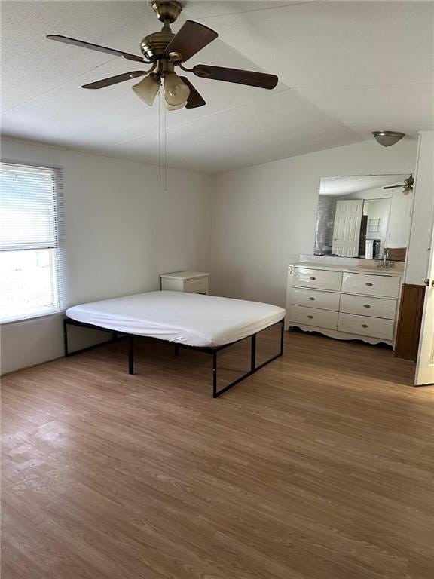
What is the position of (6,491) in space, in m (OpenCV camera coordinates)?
(-1.14, 1.09, 2.11)

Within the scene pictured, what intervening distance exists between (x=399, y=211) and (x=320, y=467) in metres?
3.49

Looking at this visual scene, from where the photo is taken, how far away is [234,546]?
1.78 metres

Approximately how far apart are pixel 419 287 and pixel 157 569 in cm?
366

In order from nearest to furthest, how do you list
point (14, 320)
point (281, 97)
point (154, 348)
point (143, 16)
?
point (143, 16)
point (281, 97)
point (14, 320)
point (154, 348)

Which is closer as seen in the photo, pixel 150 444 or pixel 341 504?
pixel 341 504

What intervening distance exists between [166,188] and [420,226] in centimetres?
315

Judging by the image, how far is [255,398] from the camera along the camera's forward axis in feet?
10.7

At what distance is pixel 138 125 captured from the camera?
348 centimetres

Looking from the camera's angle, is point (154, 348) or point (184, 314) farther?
point (154, 348)

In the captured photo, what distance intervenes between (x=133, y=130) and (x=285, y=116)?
1403mm

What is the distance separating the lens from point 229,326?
3320 mm

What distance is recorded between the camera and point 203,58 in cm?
241

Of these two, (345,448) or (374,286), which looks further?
(374,286)

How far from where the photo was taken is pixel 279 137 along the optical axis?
4.32 metres

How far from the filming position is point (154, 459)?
2412 mm

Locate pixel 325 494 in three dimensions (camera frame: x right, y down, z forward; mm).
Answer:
(593, 1126, 2139)

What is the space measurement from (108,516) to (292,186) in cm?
465

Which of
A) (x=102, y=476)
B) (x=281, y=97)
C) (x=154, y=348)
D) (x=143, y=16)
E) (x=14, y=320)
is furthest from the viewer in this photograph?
(x=154, y=348)

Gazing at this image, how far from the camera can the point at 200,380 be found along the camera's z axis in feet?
11.9

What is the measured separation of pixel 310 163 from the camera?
530cm

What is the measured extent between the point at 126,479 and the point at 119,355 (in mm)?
2168

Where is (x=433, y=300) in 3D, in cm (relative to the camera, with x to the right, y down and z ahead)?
(193, 10, 348)
